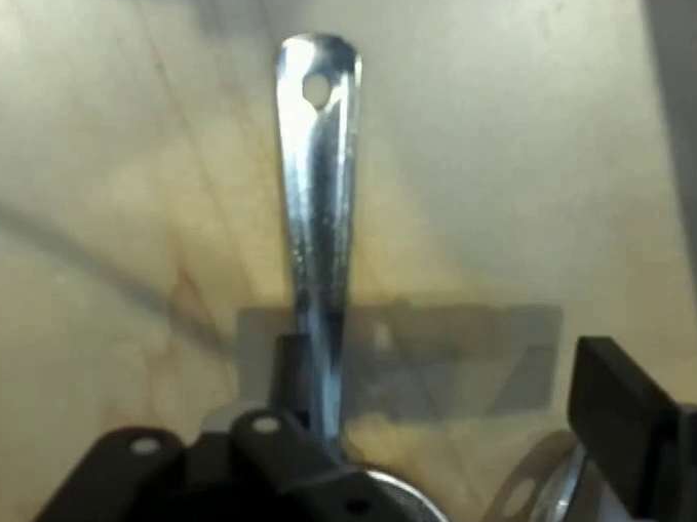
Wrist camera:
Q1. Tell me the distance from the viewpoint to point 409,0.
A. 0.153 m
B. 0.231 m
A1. A

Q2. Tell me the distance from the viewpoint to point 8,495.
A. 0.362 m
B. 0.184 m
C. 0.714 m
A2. B

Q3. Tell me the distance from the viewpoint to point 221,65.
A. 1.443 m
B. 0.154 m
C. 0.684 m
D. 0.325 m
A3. B

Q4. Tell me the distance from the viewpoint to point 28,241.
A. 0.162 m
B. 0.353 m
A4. A

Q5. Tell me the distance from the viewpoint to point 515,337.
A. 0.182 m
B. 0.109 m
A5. A

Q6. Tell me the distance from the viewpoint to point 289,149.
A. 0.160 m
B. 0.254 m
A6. A

